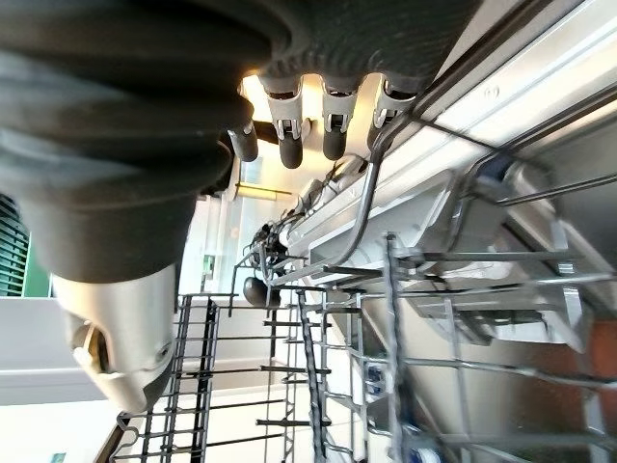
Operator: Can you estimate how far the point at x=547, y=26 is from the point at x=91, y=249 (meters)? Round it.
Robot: 0.18 meters
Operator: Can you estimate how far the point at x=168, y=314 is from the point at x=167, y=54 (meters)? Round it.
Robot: 0.07 meters
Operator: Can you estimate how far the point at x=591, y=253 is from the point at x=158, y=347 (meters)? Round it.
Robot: 0.22 meters
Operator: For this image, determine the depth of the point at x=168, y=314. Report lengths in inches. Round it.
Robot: 3 inches
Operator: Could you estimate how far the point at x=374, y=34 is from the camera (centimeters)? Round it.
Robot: 7 centimeters
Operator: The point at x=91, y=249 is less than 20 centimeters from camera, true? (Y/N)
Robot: Y
